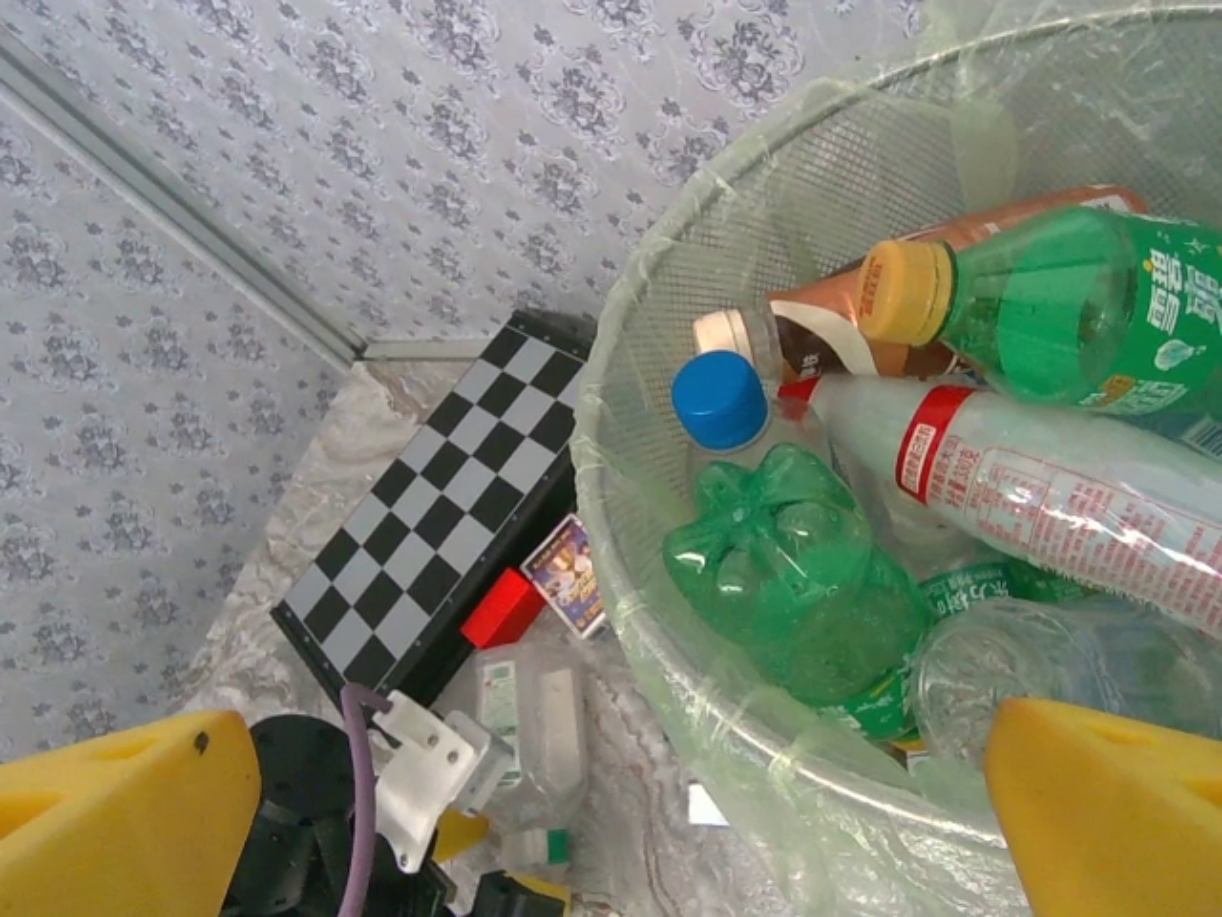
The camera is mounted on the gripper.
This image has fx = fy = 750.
Which is shorter in length in real life, the yellow cap at (905, 281) or the red block at (510, 606)?
A) the red block
B) the yellow cap
Answer: B
The small card at (558, 568): which way does the yellow cap at (905, 281) have to move to get there, right or left?
A) left
B) right
Answer: A
Would a finger opening of 7 cm be too small for the blue cap at (718, 400)?
A) No
B) Yes
Answer: A
right or left: where does the green bottle at (1083, 306) have to go to get to the small card at (558, 568)?
A) right
B) left
Answer: B
